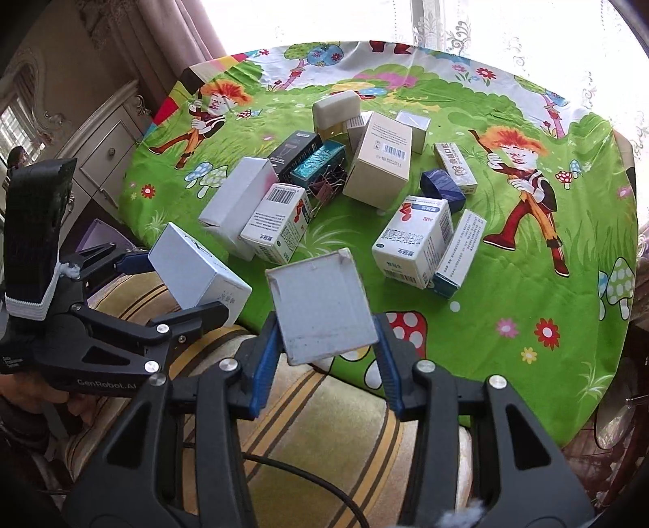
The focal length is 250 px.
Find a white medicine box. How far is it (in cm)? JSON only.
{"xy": [276, 228], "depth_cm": 21.9}
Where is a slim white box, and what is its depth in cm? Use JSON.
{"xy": [197, 279], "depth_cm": 13.9}
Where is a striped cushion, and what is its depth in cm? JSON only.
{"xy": [319, 424], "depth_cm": 12.8}
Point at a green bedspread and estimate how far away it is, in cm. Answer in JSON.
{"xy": [535, 325], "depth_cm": 16.4}
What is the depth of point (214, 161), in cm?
36.9
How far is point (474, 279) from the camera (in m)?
0.20
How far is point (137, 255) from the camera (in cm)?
16.1
